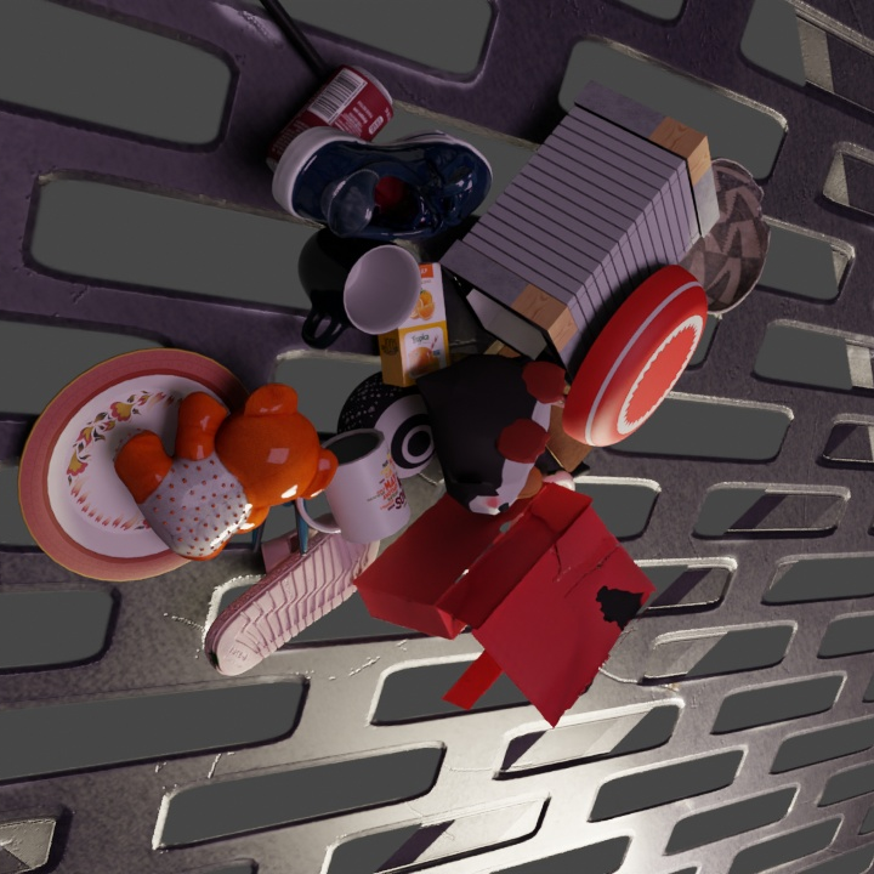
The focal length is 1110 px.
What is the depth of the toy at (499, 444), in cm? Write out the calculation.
Edge pixels: (490, 355), (490, 515)
Actual size parallel to the image plane ≈ 16.3 cm
Size in pixels = 515 − 355 = 160 px
Depth = focal length × actual size / size in pixels = 1110 × 16.3 / 160 = 113.1 cm
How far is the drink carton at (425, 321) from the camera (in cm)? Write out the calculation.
Edge pixels: (419, 264), (428, 373)
Actual size parallel to the image plane ≈ 10.9 cm
Size in pixels = √((428 − 419)² + (373 − 264)²) = 109 px
Depth = focal length × actual size / size in pixels = 1110 × 10.9 / 109 = 111.0 cm
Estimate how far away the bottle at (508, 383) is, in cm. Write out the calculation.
Edge pixels: (434, 381), (566, 381)
Actual size parallel to the image plane ≈ 14.2 cm
Size in pixels = 566 − 434 = 132 px
Depth = focal length × actual size / size in pixels = 1110 × 14.2 / 132 = 119.4 cm
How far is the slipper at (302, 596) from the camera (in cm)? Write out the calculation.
Edge pixels: (210, 661), (376, 541)
Actual size parallel to the image plane ≈ 21.2 cm
Size in pixels = √((376 − 210)² + (661 − 541)²) = 205 px
Depth = focal length × actual size / size in pixels = 1110 × 21.2 / 205 = 114.8 cm
